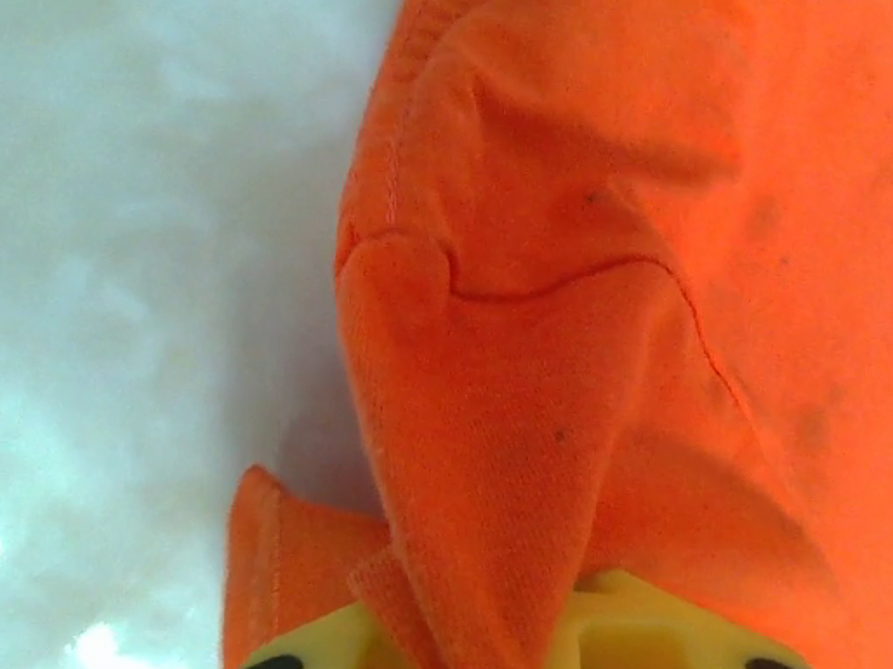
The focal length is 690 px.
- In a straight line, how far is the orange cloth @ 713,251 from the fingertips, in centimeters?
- Around 11.0 centimeters, I'd say.
